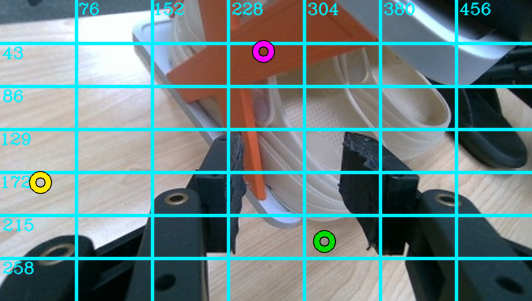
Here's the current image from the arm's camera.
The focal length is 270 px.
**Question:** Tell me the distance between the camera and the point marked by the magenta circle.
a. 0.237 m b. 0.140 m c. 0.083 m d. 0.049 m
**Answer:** b

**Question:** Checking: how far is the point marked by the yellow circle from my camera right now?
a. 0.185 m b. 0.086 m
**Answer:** a

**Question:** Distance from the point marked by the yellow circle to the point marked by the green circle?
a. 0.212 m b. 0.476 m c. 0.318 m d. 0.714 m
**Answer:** a

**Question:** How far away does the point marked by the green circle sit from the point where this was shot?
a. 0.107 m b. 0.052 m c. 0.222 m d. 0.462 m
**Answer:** c

